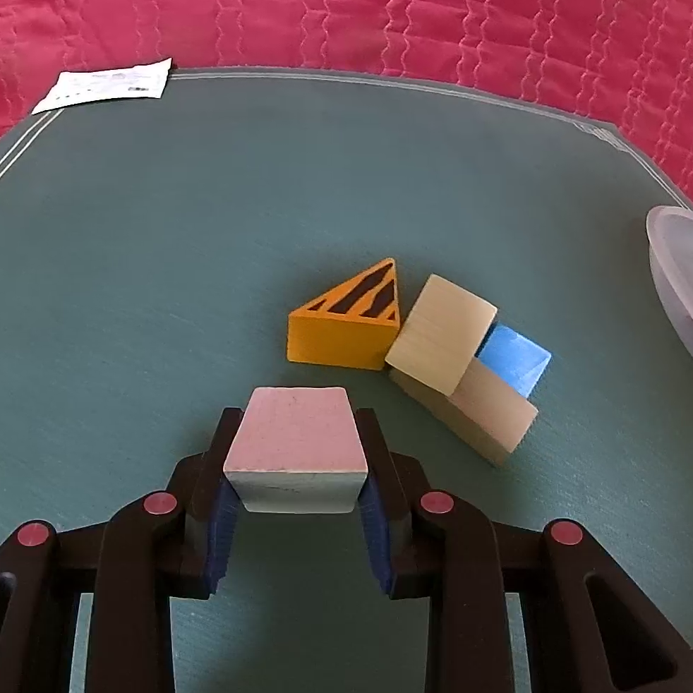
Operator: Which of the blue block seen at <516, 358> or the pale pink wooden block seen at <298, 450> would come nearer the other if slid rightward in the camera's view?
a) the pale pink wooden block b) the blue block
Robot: a
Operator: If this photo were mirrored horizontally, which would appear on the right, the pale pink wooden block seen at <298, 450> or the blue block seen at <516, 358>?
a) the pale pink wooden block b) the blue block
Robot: a
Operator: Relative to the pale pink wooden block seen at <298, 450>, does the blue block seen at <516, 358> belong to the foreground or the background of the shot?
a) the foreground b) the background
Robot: b
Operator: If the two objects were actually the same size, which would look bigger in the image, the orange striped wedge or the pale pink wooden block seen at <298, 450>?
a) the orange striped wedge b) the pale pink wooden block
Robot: b
